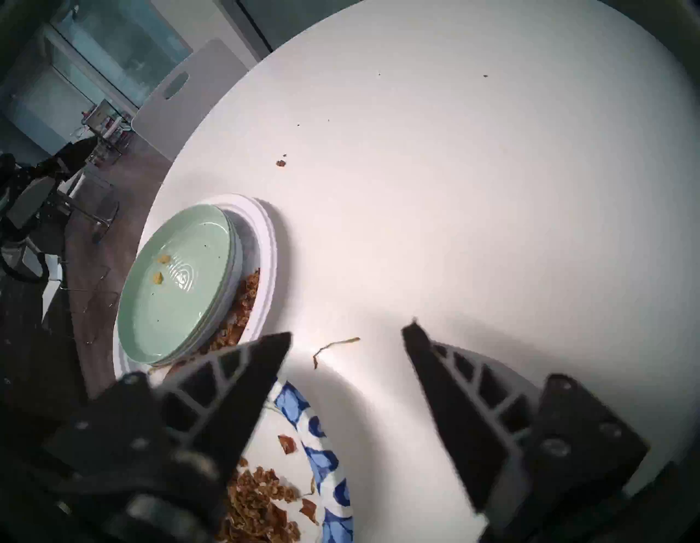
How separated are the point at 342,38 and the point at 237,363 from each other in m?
0.561

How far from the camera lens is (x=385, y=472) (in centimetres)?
14.9

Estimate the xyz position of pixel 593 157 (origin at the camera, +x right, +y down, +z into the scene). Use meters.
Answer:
(0.193, -0.085, 0.171)

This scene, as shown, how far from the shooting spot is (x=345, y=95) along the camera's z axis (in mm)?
336

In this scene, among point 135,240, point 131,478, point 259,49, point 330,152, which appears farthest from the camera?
point 135,240

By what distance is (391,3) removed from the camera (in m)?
0.432

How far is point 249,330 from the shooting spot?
21.1cm

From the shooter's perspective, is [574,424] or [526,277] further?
[526,277]

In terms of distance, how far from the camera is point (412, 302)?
18.8cm

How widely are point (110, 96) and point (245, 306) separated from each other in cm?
446.7

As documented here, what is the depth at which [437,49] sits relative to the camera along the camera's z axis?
0.305m

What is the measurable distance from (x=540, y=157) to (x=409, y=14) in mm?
395

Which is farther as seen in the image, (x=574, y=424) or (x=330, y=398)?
(x=330, y=398)

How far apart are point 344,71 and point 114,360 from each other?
49.1 centimetres

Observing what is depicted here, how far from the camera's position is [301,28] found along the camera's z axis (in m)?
0.853

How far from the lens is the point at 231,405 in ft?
0.225

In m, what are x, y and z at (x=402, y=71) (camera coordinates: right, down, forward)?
(0.071, -0.245, 0.310)
